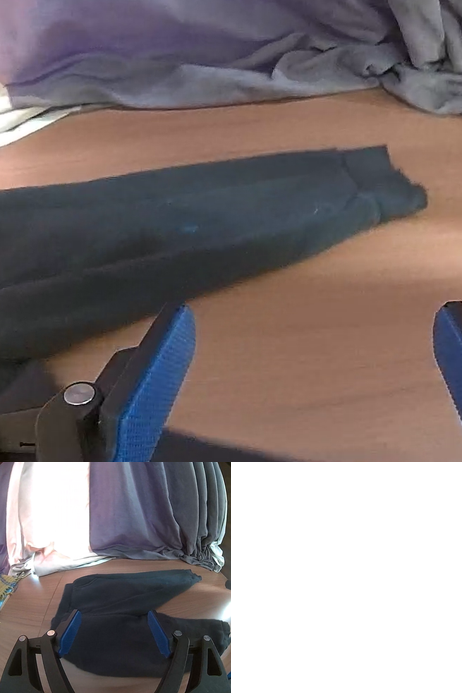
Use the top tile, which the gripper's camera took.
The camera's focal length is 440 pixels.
Q: Give the depth of the cuff @ (380, 187) relative to the camera.
(A) 102 mm (B) 229 mm (C) 153 mm (D) 344 mm
A: (D)
Q: Give the depth of the surface at (323, 106) relative to the camera.
(A) 483 mm (B) 689 mm
A: (A)
Q: Give the depth of the surface at (448, 122) relative to the camera.
(A) 228 mm (B) 433 mm
A: (B)
Q: Give the depth of the surface at (162, 264) relative to the camera.
(A) 685 mm (B) 322 mm (C) 151 mm (D) 1460 mm
A: (B)
Q: Give the depth of the surface at (355, 195) relative to the camera.
(A) 345 mm (B) 592 mm
A: (A)
Q: Give the depth of the surface at (309, 215) relative to the camera.
(A) 174 mm (B) 342 mm
A: (B)
